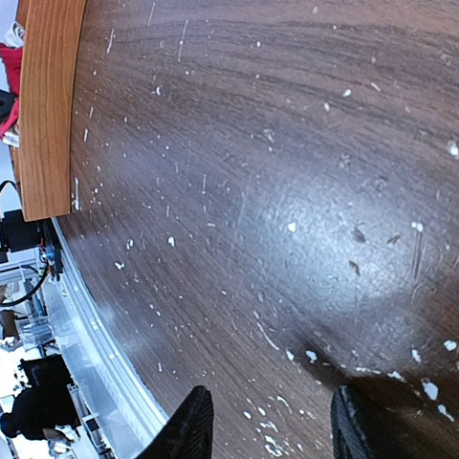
Operator: to point at the red fabric at pixel (10, 56) how must the gripper move in left right and up down
Robot: Move 24.1 centimeters left and 15.1 centimeters up.
Operator: How far in front of the tool tip does the red fabric at pixel (10, 56) sit along the gripper's axis, ignoring sideways offset?
Robot: Still 19.1 centimeters.
